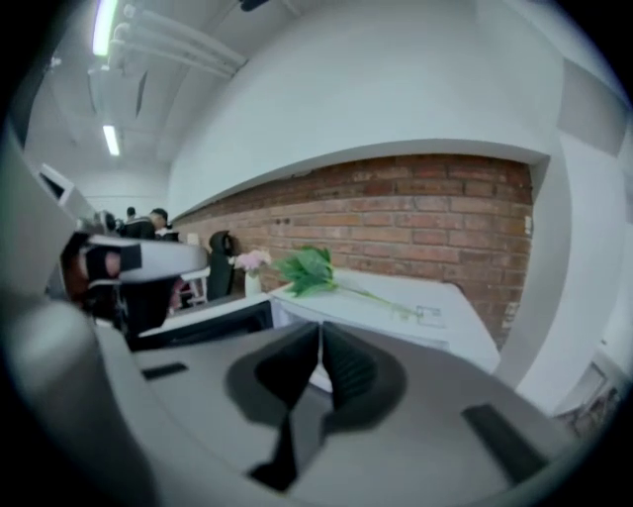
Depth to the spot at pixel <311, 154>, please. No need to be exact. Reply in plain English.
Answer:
Close to 50 centimetres.
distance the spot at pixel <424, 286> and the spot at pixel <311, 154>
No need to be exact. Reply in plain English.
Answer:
Approximately 57 centimetres.
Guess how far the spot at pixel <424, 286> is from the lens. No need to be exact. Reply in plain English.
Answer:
About 34 centimetres from the camera.
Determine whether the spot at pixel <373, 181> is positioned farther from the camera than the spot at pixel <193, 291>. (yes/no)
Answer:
no
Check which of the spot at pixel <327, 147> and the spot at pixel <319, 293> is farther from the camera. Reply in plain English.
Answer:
The spot at pixel <327, 147> is farther.
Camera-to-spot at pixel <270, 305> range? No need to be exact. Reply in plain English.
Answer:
Estimated at 31 centimetres.
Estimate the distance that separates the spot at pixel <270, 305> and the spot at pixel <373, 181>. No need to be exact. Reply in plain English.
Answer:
Roughly 54 centimetres.
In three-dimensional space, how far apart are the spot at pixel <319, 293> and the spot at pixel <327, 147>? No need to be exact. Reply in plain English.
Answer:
Somewhere around 47 centimetres.
